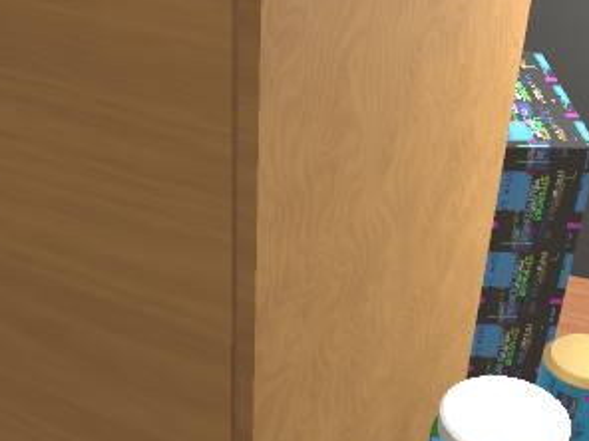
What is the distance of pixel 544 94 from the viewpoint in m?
0.753

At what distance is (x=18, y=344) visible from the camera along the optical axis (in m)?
0.445

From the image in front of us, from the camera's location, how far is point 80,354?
427mm

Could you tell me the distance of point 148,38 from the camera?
0.338m

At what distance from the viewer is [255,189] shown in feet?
1.142

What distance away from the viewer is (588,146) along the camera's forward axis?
0.682 metres

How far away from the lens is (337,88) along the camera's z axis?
0.384 metres
